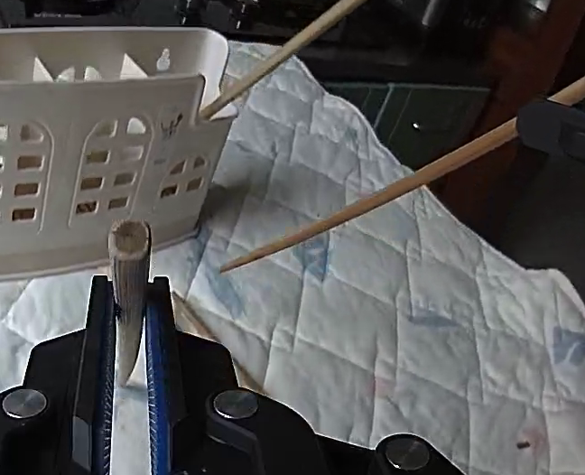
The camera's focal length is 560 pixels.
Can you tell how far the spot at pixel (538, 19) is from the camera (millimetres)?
Roughly 1248 millimetres from the viewpoint.

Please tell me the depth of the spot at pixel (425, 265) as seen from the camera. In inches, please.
Estimated at 19.8 inches.

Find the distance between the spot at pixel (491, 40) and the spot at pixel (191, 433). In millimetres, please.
roughly 1388 millimetres

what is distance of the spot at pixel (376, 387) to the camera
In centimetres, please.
Maybe 37.3 centimetres.

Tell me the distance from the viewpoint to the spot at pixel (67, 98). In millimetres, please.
Around 253 millimetres.

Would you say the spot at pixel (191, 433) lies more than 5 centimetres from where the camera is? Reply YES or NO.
YES

